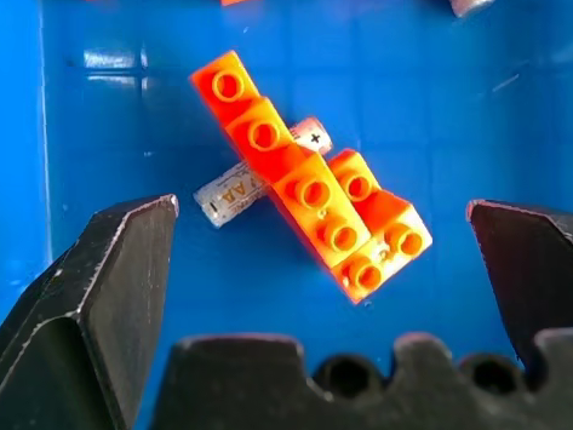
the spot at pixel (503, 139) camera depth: 17.8 cm.
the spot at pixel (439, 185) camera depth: 17.7 cm.
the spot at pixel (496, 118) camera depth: 17.8 cm.
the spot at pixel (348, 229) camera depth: 14.4 cm.
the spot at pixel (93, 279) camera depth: 6.6 cm.
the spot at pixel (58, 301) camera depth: 6.2 cm.
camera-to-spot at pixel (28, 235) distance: 14.2 cm.
